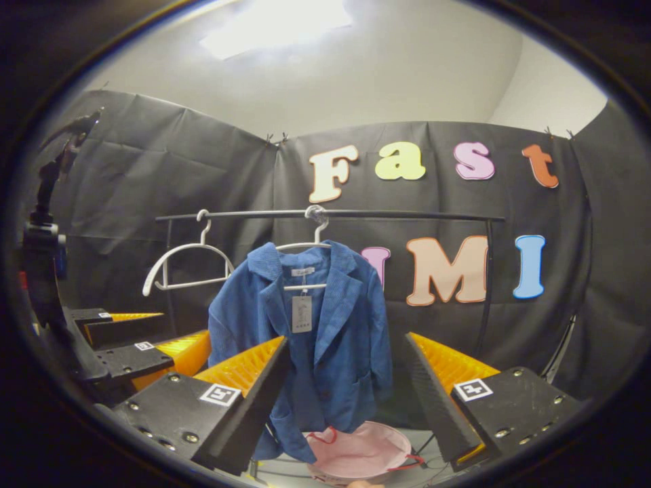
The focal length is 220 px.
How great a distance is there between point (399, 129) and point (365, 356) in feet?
4.02

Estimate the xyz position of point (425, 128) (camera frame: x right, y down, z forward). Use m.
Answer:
(0.532, -0.734, 0.939)

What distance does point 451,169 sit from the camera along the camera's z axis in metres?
0.85

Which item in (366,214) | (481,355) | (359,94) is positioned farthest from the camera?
(359,94)

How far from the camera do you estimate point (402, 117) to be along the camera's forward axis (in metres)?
1.22

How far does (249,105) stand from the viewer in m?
1.72

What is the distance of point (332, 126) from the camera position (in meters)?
1.33

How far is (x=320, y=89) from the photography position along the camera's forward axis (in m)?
1.58

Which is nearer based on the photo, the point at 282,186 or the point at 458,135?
the point at 458,135

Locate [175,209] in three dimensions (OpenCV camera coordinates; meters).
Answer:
(-0.643, -0.169, 0.752)

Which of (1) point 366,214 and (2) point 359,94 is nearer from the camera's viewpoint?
(1) point 366,214

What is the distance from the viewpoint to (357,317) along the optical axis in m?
0.51

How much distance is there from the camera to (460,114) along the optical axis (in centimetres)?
106.3

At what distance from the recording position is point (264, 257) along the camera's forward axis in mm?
372

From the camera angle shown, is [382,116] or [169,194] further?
[382,116]

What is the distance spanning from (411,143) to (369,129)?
280mm

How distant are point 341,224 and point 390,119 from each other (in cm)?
99.4

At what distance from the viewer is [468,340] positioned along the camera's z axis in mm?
712

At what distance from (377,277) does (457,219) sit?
286 millimetres

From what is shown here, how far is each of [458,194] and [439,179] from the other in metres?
0.12

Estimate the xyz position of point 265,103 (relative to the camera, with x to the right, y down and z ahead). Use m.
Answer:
(-0.672, -1.680, 1.757)

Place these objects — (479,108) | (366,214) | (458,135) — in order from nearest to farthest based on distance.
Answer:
1. (366,214)
2. (458,135)
3. (479,108)

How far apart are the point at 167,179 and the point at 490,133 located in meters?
1.63
